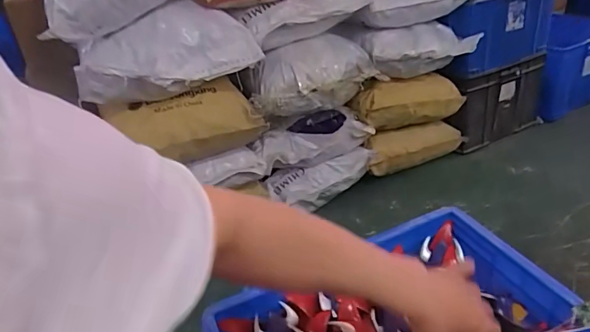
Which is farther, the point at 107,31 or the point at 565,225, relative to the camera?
the point at 565,225

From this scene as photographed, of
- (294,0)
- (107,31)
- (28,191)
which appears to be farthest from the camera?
(294,0)

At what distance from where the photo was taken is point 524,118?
1.989 metres

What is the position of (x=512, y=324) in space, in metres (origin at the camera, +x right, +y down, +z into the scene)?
(0.262, 0.188, 0.525)

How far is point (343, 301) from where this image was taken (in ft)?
1.965

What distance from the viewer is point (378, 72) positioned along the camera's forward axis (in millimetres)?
1431

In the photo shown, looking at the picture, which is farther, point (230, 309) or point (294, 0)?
point (294, 0)

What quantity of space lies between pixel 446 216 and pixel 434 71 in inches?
41.47

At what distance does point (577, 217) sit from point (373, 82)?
803 millimetres

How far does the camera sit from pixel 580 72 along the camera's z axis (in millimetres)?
1934

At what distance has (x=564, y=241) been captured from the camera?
1.335 meters

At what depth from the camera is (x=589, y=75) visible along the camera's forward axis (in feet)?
6.450

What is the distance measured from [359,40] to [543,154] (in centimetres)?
90.7

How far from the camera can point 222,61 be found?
3.935 ft

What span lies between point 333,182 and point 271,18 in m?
0.620

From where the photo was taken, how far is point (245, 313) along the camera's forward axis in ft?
1.917

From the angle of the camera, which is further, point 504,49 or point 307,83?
point 504,49

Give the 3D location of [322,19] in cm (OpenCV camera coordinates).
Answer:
(9.0, -46.9, 136.8)

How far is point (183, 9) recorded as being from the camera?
120.9 centimetres

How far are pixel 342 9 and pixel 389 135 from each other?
21.91 inches

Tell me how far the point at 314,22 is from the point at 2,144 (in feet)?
4.263

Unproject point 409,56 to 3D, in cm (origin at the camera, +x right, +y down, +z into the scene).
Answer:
(37.8, -36.1, 140.0)

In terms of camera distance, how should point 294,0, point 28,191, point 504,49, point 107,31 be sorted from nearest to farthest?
1. point 28,191
2. point 107,31
3. point 294,0
4. point 504,49
